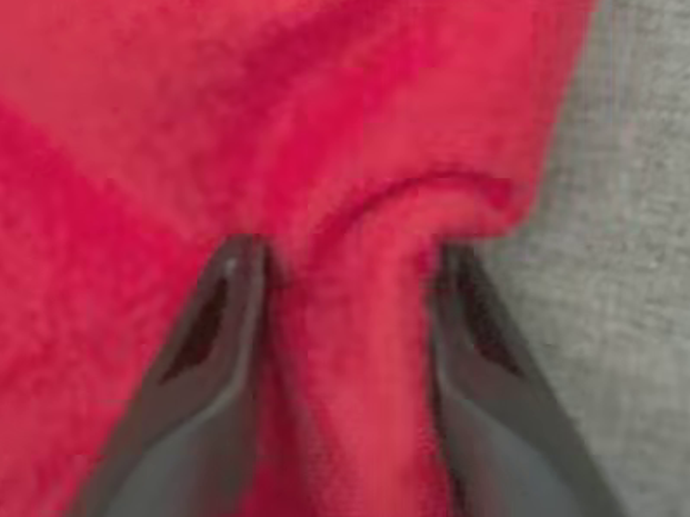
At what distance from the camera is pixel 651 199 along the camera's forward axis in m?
0.093

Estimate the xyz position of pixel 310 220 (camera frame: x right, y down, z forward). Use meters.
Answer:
(-0.004, -0.004, 0.092)

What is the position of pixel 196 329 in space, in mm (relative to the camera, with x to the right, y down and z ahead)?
(-15, 7, 85)

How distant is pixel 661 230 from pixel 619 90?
1.6cm

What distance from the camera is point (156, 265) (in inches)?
3.86

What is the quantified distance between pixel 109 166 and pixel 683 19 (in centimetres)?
6.6

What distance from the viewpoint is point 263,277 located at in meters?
0.092

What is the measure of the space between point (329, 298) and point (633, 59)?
4.2 centimetres

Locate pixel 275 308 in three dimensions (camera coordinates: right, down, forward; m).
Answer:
(-0.008, 0.006, 0.095)

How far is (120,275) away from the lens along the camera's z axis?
9.8 centimetres

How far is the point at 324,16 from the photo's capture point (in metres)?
0.087

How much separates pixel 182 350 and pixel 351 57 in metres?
0.035

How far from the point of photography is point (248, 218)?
96 millimetres

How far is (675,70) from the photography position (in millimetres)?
92

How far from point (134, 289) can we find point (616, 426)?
55mm

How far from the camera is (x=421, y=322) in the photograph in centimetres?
8.8

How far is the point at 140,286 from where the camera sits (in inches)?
3.84
